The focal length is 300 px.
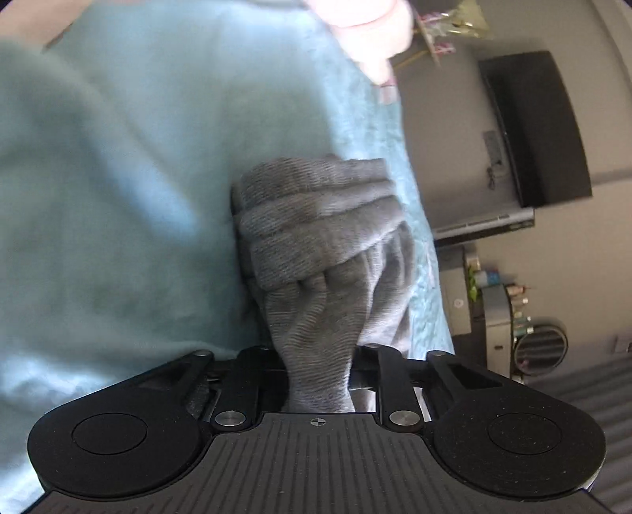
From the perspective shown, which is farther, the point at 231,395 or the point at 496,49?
the point at 496,49

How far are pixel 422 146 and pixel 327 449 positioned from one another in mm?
1895

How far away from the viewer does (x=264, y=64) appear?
0.528 ft

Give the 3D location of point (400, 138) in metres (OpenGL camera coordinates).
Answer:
(0.143, 0.217, -0.476)

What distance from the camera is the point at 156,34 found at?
0.088 meters

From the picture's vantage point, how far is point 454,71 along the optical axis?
4.620 feet

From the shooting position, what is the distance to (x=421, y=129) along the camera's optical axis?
5.355ft

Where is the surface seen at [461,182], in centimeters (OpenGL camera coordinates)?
(88.1, 49.6, -164.3)

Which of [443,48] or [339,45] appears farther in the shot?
[443,48]

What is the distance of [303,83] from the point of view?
0.674 feet

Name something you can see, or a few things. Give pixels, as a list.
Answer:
- grey pants (320, 276)

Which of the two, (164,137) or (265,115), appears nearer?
(164,137)

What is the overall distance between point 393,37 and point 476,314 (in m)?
1.582

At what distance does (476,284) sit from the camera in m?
1.647

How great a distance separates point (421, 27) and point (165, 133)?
1637mm

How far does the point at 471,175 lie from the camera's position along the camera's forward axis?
1.605 meters

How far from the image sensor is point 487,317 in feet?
4.759

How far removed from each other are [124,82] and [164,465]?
0.397ft
